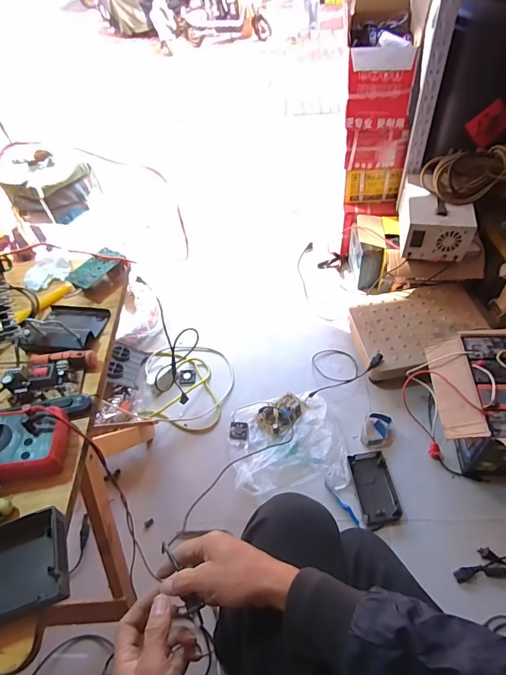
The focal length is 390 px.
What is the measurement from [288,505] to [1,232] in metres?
1.582

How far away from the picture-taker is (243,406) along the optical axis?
114.4cm

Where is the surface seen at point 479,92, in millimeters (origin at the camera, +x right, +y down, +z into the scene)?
(695, -732, 1250)

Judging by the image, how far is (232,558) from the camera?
39.8cm

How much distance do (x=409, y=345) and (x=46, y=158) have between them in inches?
50.02

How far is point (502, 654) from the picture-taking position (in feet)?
0.865

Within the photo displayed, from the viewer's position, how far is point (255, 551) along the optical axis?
15.95 inches

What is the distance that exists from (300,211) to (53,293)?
1.184m

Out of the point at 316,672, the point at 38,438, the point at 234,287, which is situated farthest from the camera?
the point at 234,287

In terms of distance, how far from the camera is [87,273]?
0.719 m

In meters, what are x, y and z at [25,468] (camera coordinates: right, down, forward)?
(-0.272, 0.161, 0.474)

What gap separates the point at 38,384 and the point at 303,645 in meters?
0.491

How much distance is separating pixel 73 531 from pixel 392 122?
1442mm

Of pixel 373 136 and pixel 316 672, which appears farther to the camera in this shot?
pixel 373 136

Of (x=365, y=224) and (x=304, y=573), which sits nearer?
(x=304, y=573)

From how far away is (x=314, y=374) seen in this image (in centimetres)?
121.1

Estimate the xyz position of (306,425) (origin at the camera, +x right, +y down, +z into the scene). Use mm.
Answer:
(154, 255, 1065)

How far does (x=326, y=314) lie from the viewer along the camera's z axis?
1355 millimetres

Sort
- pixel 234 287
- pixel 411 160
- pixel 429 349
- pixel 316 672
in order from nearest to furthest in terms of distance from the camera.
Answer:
1. pixel 316 672
2. pixel 429 349
3. pixel 411 160
4. pixel 234 287

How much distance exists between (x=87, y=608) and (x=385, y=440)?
793mm

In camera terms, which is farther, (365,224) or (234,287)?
(234,287)

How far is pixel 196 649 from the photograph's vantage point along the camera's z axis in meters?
0.376

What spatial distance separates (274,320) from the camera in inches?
54.74
